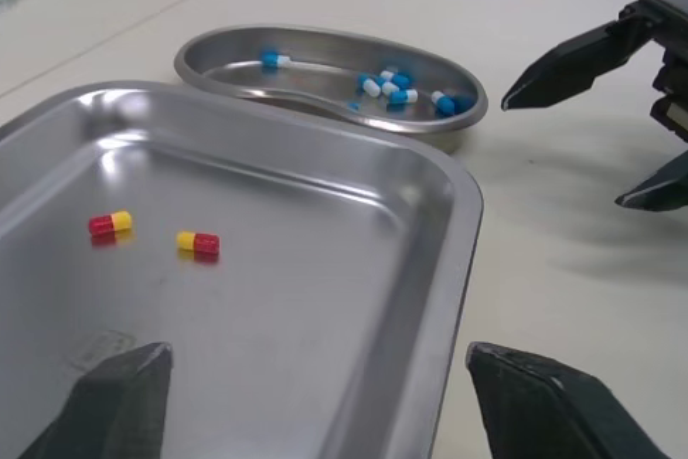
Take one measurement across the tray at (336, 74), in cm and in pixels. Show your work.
Physical size ≈ 17.9 cm
Opposite edges: (189, 42), (486, 107)
Size in pixels = √((486 − 189)² + (107 − 42)²) = 304 px
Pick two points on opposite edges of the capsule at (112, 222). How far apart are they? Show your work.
Physical size ≈ 1.8 cm
Opposite edges: (90, 228), (131, 218)
Size in pixels = √((131 − 90)² + (228 − 218)²) = 42 px
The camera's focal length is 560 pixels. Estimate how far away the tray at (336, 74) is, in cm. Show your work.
Depth = focal length × physical size ÷ size in pixels = 560 × 17.9 ÷ 304 = 33.0 cm
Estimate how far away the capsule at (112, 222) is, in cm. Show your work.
Depth = focal length × physical size ÷ size in pixels = 560 × 1.8 ÷ 42 = 24.0 cm
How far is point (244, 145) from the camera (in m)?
0.29
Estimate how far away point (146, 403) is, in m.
0.09
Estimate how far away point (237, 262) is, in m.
0.23
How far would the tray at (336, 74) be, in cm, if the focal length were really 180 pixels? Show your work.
Depth = focal length × physical size ÷ size in pixels = 180 × 17.9 ÷ 304 = 10.6 cm
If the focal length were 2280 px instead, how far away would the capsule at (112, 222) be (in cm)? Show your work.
Depth = focal length × physical size ÷ size in pixels = 2280 × 1.8 ÷ 42 = 97.7 cm
